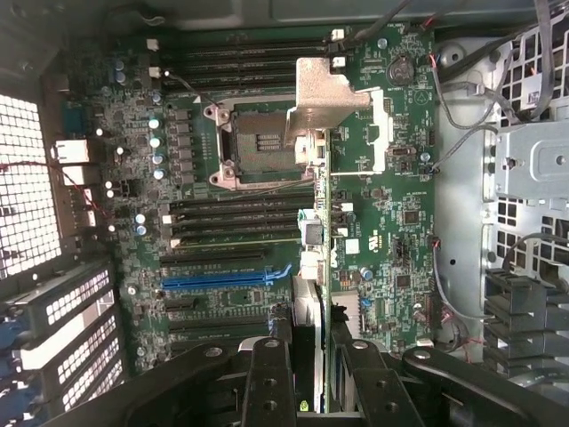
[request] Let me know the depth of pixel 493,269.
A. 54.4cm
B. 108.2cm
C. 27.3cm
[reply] C
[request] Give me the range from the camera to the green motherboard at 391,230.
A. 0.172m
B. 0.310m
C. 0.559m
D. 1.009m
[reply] B
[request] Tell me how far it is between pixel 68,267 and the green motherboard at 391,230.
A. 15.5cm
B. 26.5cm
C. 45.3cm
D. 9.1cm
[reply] B
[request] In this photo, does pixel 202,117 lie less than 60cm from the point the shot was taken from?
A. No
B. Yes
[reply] B
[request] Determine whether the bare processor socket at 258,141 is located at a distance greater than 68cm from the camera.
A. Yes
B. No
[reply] B
